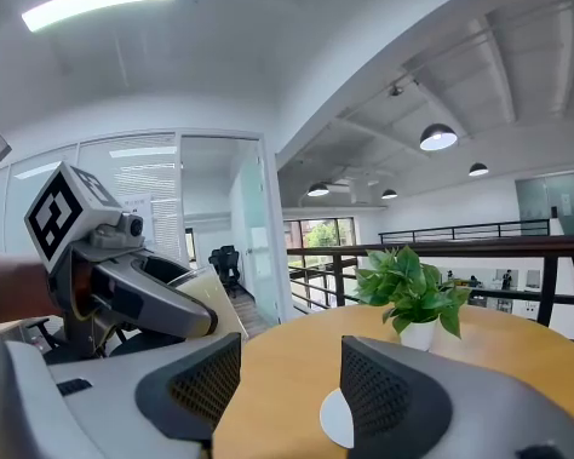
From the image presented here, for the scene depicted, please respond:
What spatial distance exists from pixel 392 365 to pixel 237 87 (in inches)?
109.22

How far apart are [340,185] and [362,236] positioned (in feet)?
7.581

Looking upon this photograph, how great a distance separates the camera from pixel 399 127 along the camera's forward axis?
12.031 feet

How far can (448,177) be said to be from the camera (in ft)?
14.327

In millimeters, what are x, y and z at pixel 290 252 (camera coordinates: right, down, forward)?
(36, 276, 2185)

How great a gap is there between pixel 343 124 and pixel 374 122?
82.8 centimetres

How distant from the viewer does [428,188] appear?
4.966 m

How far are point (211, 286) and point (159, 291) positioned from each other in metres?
0.043

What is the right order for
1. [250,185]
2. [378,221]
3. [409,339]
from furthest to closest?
[378,221] → [250,185] → [409,339]

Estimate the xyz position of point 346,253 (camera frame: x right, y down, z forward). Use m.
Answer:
(0.466, 0.183, 1.365)

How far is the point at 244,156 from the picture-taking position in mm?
2572

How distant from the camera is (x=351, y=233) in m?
6.193

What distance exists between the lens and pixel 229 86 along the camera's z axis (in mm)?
1964

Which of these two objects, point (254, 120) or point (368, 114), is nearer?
point (254, 120)

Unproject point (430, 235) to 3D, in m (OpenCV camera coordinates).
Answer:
(4.788, 0.095, 5.162)

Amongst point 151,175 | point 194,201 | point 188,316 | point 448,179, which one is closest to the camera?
point 188,316

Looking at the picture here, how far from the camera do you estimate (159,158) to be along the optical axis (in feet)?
5.221

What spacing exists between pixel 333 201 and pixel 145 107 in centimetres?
472.8

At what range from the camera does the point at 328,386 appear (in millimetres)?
305

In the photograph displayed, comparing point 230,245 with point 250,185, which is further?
point 230,245

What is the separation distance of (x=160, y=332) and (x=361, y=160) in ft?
18.655

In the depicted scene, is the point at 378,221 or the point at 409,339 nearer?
the point at 409,339

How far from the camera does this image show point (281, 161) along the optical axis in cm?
235.7
